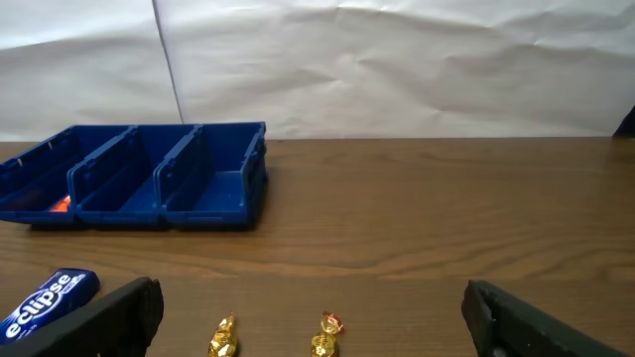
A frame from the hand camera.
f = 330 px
In a selfie-style mirrored version of this photo, is the blue tray located at x=213, y=183 on the right side?
yes
Want the blue tray located at x=213, y=183 closer to the image centre? Push it from which side, right or left?
left
